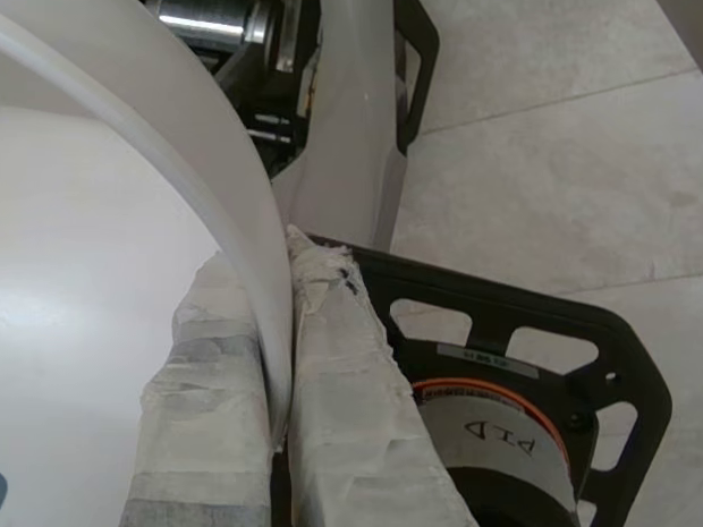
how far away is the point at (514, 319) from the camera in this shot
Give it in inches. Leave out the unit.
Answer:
13.7
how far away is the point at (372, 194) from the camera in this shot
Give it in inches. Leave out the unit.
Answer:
40.9
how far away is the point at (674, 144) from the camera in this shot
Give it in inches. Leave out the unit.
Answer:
47.5
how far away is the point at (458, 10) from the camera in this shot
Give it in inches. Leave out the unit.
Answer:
44.9
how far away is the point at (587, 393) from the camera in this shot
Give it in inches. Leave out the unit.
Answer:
13.6
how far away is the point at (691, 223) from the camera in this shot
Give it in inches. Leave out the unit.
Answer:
49.9
